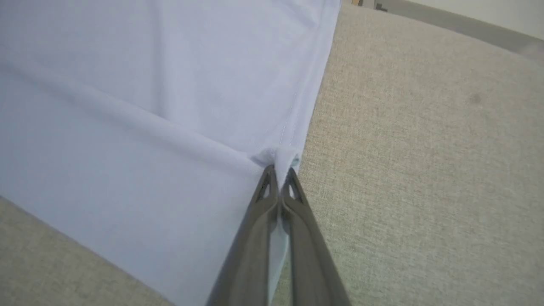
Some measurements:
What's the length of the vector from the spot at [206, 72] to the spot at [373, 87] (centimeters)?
14 centimeters
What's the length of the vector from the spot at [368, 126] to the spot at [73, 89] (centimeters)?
23 centimeters
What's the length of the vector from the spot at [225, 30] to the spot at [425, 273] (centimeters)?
24 centimeters
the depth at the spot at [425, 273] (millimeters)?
118 millimeters from the camera.
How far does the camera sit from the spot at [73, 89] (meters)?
It's 0.15 meters away.
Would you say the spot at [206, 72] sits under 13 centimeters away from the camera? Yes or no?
No.
